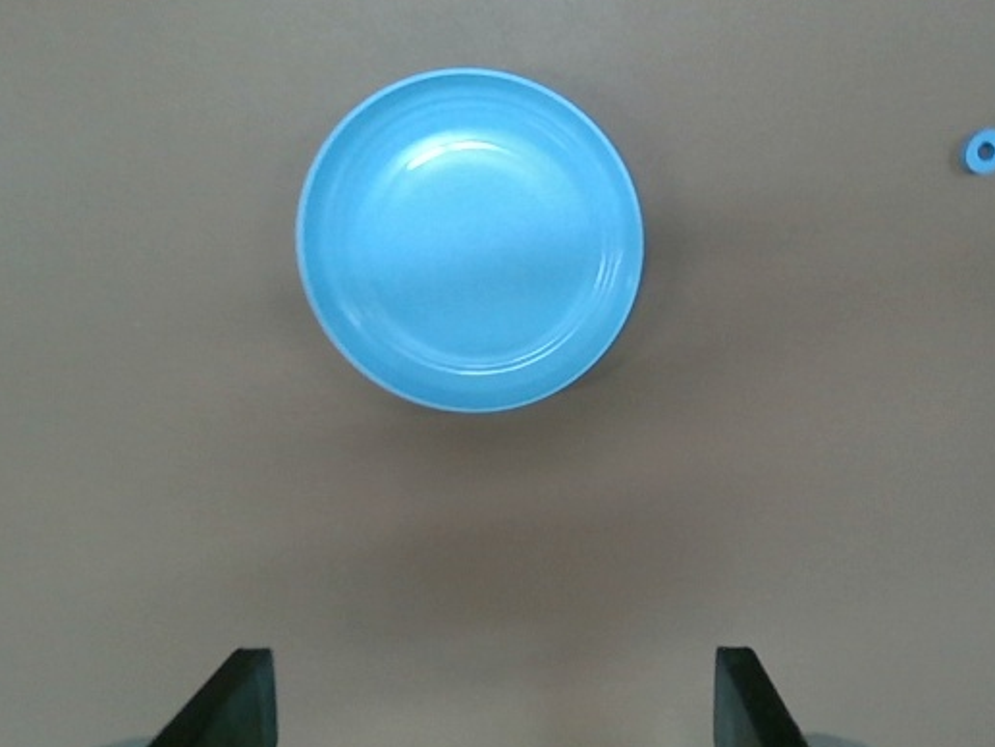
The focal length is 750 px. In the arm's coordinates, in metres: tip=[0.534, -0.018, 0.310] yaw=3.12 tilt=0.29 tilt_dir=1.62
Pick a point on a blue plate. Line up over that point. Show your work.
Blue plate: at (471, 242)
Going straight down, the gripper lands at: (514, 296)
Offset right in the image ≈ -0.024 m
Offset up in the image ≈ 0.032 m
Image right, in the arm's axes = (cos(yaw), sin(yaw)) = (cos(3.12), sin(3.12)) = (-1.000, 0.022)
Image up, in the arm's axes = (-sin(yaw), cos(yaw)) = (-0.022, -1.000)
Move = offset right × image right + offset up × image up = -0.024 × (-1.000, 0.022) + 0.032 × (-0.022, -1.000) = (0.023, -0.033) m
New position = tip + move = (0.534, -0.018) + (0.023, -0.033) = (0.557, -0.051) m
Length of the move = √(0.023² + (-0.033)²) = 0.040 m
Lined up to begin with (within 0.02 m)? 0.040 ≥ 0.02, so no
